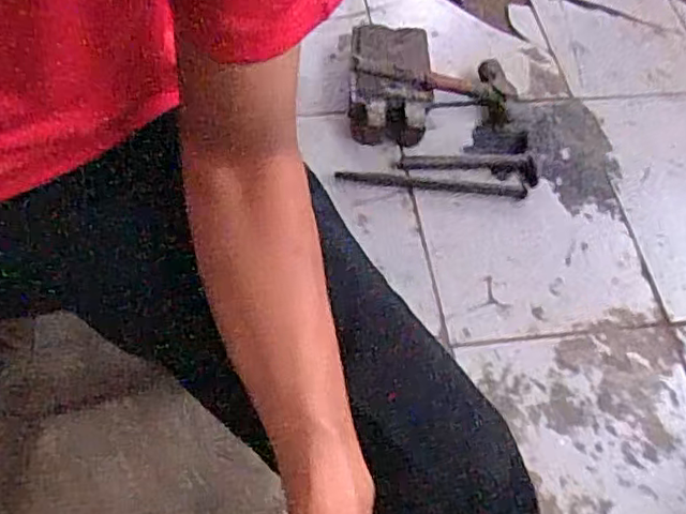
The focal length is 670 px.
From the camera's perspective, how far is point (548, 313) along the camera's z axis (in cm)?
87.9

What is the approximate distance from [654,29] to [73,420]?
1.085 metres

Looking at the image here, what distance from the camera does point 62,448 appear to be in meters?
0.743

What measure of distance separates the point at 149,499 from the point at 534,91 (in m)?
0.809

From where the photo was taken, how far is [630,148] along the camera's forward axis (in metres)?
1.021

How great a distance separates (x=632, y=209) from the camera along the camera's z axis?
96.5 cm

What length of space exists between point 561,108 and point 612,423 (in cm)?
49.8

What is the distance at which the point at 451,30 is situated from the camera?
110.8 centimetres

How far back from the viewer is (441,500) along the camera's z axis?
0.491 meters

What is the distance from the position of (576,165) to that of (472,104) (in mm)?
182

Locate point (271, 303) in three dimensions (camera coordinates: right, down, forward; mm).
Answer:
(-42, 27, 391)

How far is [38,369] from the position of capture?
76.3 centimetres

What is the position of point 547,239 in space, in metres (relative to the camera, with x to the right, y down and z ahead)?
(0.285, -0.025, 0.930)

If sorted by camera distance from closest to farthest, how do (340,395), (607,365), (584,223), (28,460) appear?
(340,395)
(28,460)
(607,365)
(584,223)

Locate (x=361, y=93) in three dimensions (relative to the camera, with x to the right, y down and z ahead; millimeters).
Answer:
(27, -235, 961)

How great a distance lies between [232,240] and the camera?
1.301 ft

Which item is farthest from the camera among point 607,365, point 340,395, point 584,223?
point 584,223

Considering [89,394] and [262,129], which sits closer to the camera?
[262,129]

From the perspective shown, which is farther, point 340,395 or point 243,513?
point 243,513

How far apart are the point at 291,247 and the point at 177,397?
0.448 m

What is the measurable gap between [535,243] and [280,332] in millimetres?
624

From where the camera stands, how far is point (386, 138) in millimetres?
959

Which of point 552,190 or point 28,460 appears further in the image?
point 552,190
